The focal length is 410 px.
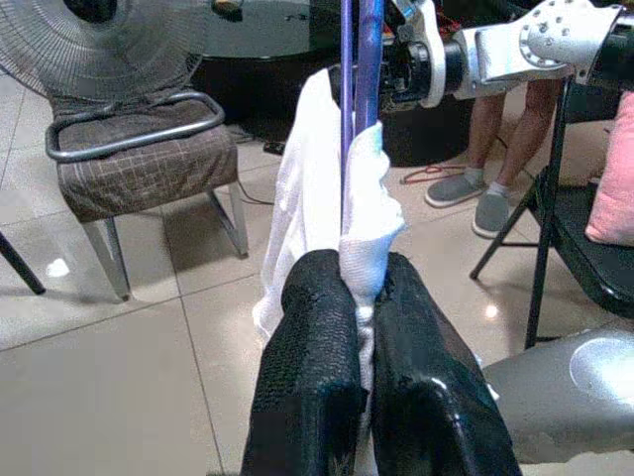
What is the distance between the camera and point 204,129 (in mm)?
1013

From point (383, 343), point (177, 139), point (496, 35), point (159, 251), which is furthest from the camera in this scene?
point (159, 251)

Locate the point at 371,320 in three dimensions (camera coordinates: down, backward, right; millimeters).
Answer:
(14, -71, 9)

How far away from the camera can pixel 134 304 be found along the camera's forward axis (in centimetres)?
110.8

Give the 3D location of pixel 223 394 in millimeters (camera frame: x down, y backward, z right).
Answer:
(357, -934, -223)

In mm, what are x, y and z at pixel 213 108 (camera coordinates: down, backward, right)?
(-355, -1067, -282)

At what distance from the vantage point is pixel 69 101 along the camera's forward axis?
1.10 m

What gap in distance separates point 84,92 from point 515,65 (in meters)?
0.90

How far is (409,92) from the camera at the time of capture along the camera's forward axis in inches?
13.77

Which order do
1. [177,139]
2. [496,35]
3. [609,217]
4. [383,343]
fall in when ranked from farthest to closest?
1. [177,139]
2. [609,217]
3. [496,35]
4. [383,343]

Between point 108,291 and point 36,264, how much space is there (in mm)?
270

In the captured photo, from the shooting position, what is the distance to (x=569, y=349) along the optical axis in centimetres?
31.5

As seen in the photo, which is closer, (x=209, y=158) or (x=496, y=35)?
(x=496, y=35)

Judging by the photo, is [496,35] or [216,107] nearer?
[496,35]

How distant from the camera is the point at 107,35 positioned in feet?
2.71

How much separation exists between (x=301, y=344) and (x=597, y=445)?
0.34 metres

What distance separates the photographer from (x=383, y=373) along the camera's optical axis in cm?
6.1

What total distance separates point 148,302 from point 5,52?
2.140 feet

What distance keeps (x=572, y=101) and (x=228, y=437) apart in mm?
988

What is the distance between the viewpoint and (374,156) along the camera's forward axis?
0.09m

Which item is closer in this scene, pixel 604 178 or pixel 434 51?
pixel 434 51

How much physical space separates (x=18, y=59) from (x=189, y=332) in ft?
2.32

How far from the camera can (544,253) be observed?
85.5cm
